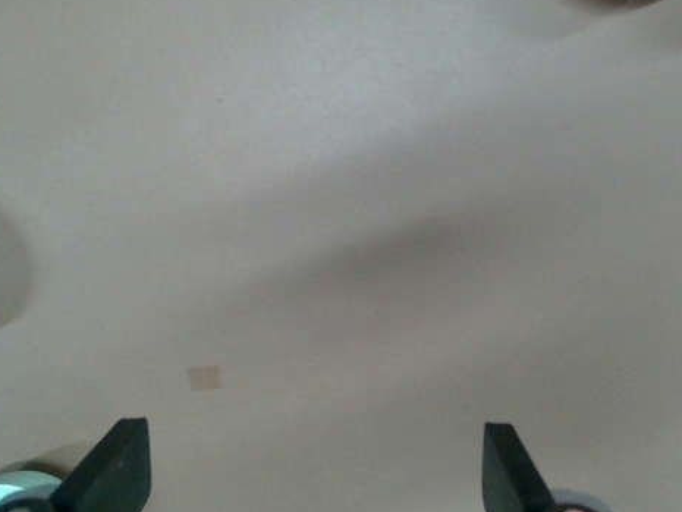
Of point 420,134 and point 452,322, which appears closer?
point 420,134

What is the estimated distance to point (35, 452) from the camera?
23.25 inches

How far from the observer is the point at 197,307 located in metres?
0.54

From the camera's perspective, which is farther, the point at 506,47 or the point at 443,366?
the point at 443,366

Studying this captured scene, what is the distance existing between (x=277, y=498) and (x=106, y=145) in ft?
1.25

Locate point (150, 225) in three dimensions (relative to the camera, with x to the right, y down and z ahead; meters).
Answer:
(-0.174, -0.029, 0.523)

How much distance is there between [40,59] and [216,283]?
0.25 meters

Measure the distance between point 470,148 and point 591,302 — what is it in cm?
18.2

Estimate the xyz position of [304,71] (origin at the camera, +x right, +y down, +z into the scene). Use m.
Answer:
(-0.031, -0.159, 0.480)

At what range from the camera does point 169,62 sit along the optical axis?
486 mm

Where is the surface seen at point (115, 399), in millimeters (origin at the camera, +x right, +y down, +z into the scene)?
(-222, 141, 570)

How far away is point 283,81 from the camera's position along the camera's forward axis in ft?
1.59

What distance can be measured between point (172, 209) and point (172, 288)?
7.5 centimetres

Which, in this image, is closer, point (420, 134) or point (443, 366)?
point (420, 134)

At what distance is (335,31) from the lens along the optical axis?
1.544 feet

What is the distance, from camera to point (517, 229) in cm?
50.2

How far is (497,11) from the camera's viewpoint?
45.8 centimetres

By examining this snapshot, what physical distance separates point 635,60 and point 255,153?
33.4cm

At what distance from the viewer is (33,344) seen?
1.840 ft

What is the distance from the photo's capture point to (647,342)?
52.0cm

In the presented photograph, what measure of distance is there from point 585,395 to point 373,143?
1.023 ft
